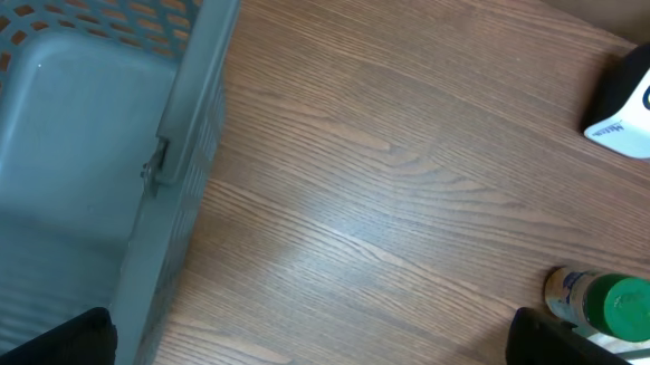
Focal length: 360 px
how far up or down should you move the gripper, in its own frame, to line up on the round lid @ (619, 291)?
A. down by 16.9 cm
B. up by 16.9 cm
A

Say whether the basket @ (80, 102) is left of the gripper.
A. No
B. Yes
B

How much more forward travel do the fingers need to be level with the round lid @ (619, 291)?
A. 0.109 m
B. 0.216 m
B

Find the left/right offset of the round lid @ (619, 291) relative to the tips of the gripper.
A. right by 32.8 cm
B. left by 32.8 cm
A

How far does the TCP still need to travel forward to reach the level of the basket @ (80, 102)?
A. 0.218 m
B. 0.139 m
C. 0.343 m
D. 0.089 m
C

